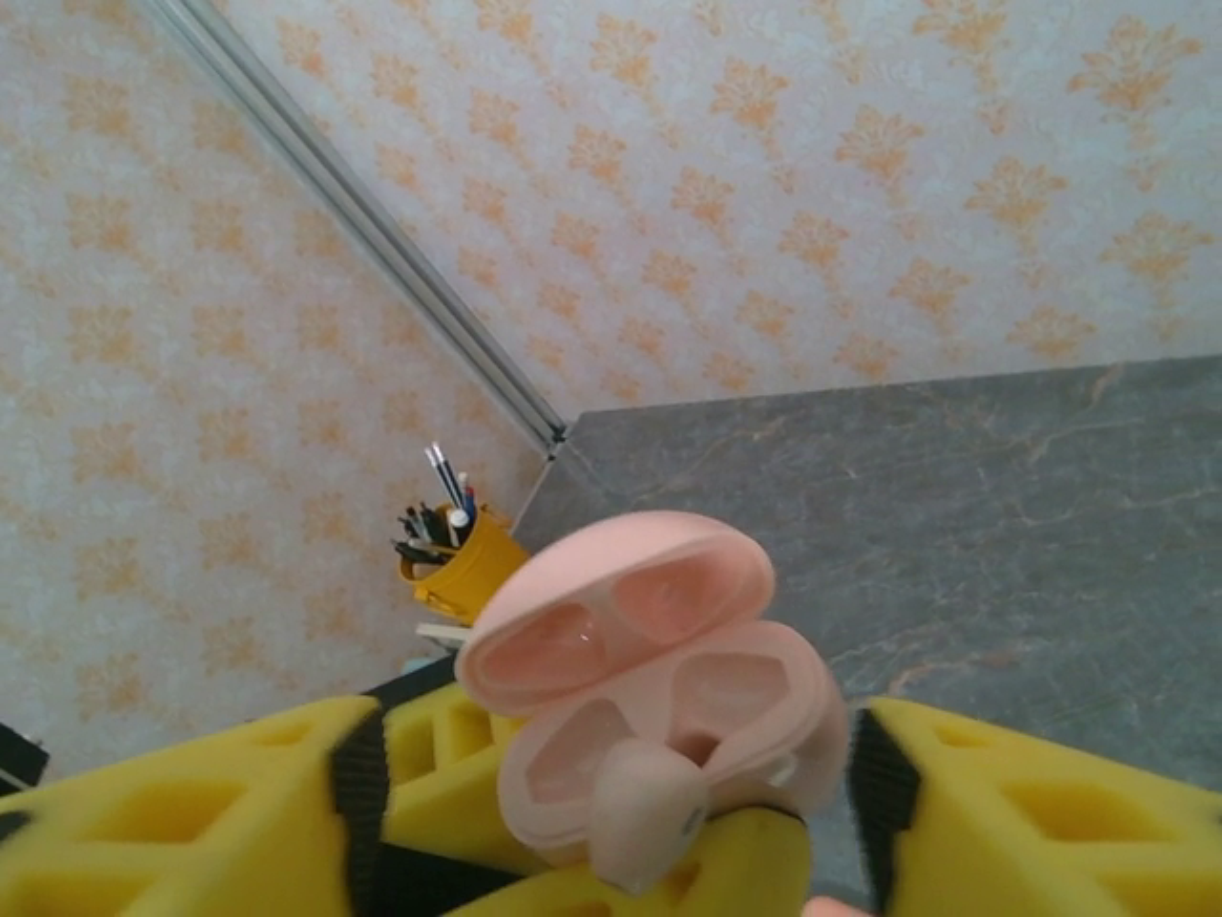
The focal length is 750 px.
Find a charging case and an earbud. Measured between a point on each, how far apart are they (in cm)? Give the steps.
Charging case: pixel (631, 648), depth ≈ 11.0 cm
Earbud: pixel (652, 791), depth ≈ 9.2 cm
Gap across the image ≈ 1.3 cm
Depth gap = 11.0 − 9.2 = 1.8 cm
Distance = √(gap across the image² + depth gap²) = √(1.3² + 1.8²) = 2.2 cm
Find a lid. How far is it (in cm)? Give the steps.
Pixel: (634, 583)
Edge pixels: (457, 663), (749, 539)
Size in the image = √((749 − 457)² + (663 − 539)²) = 317 px
Actual size ≈ 4.5 cm
Distance = focal length × actual size / size in the image = 750 × 4.5 / 317 = 10.6 cm
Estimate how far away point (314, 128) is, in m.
0.718
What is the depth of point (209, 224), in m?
0.670
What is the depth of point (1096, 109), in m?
0.432
